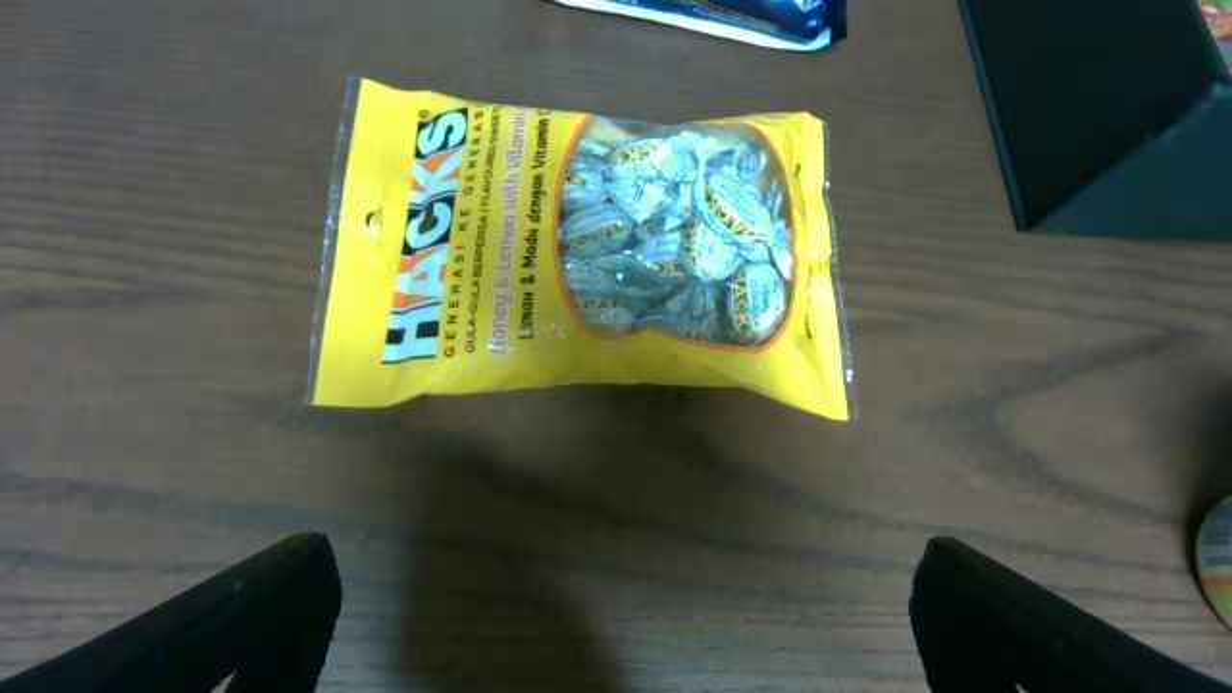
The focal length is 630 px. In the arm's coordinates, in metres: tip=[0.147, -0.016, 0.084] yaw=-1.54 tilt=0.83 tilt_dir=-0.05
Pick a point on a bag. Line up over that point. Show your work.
Bag: pixel (566, 249)
Where the gripper would land: (586, 578)
Error right in the picture ≈ -0.010 m
Error up in the picture ≈ 0.091 m
Picture right, in the arm's axes = (cos(yaw), sin(yaw)) = (cos(-1.54), sin(-1.54)) = (0.031, -1.000)
Picture up, in the arm's axes = (-sin(yaw), cos(yaw)) = (1.000, 0.031)
Move = error right × picture right + error up × picture up = -0.010 × (0.031, -1.000) + 0.091 × (1.000, 0.031) = (0.091, 0.013) m
Target = tip + move = (0.147, -0.016) + (0.091, 0.013) = (0.238, -0.003) m
Length of the move = √(0.091² + 0.013²) = 0.092 m
Lined up before the move (within 0.02 m)? 0.092 ≥ 0.02, so no
